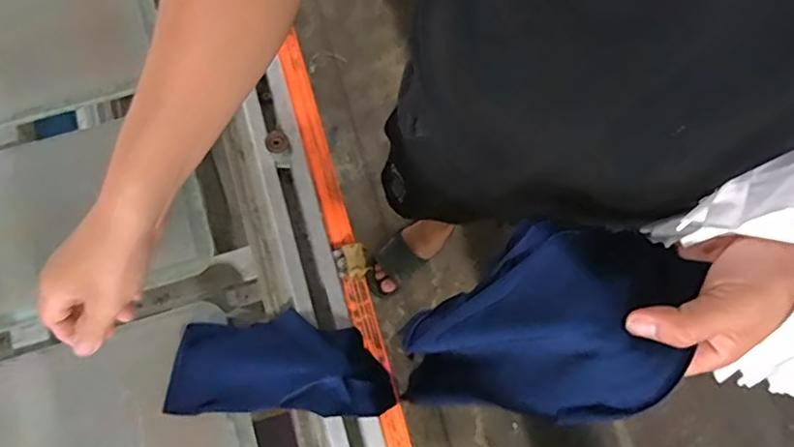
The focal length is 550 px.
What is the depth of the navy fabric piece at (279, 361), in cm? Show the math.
Endpoints: (170, 377), (390, 378)
Real size ≈ 22.0 cm
Size in pixels = √((390 − 170)² + (378 − 377)²) = 220 px
Depth = focal length × real size / size in pixels = 550 × 22.0 / 220 = 55.0 cm
